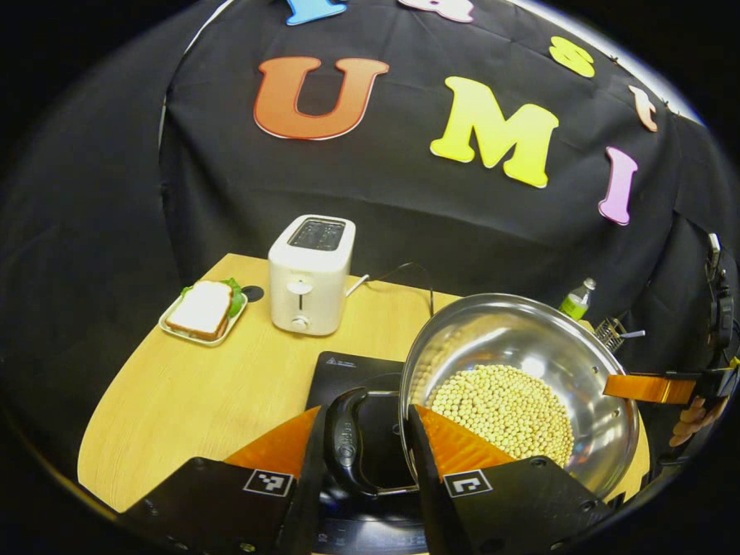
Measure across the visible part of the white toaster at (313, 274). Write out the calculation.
Actual size ~ 11.3 cm
Edges: (269, 268), (347, 280)
Size in the image = sqrt((347 - 269)**2 + (280 - 268)**2) = 79 px
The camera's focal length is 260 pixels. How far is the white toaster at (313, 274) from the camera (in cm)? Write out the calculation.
Depth = focal length * actual size / size in the image = 260 * 11.3 / 79 = 37.2 cm
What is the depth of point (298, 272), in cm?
34.7
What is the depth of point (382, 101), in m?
0.44
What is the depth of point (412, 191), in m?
0.58
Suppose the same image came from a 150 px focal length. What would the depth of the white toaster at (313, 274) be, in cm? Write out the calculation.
Depth = focal length * actual size / size in the image = 150 * 11.3 / 79 = 21.5 cm
